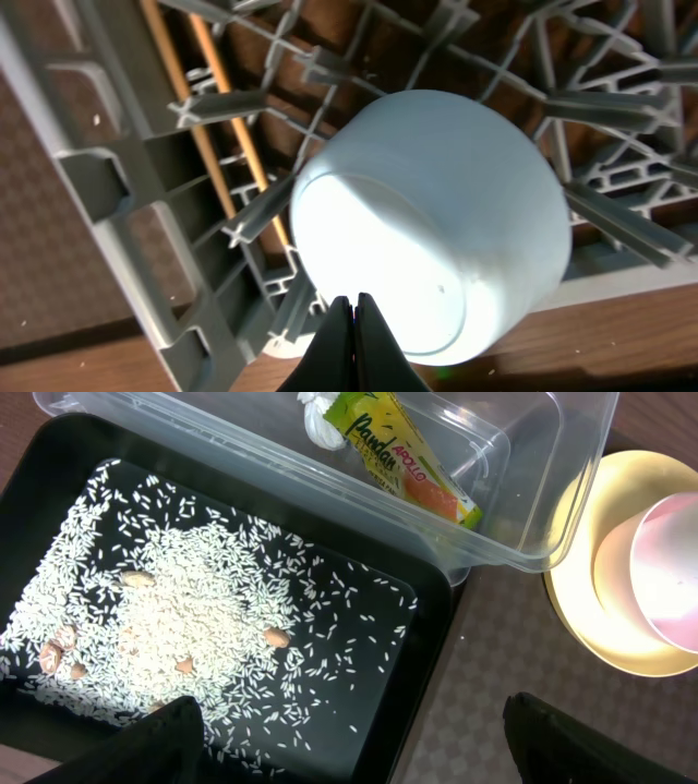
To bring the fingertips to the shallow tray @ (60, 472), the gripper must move 18.5cm to the left, 4.0cm up and 16.2cm forward.
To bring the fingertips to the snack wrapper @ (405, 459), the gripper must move 4.0cm to the right, 4.4cm up and 19.3cm forward.
